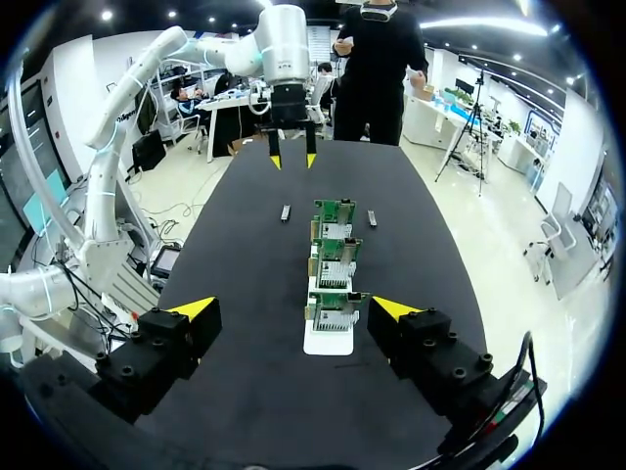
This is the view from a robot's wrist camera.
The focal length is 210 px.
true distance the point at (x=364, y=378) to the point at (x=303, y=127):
19.1 inches.
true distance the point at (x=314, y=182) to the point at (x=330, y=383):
19.8 inches.
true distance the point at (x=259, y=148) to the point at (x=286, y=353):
28.4 inches.
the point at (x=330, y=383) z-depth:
9.8 inches.
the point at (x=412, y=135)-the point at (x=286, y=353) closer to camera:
The point at (x=286, y=353).
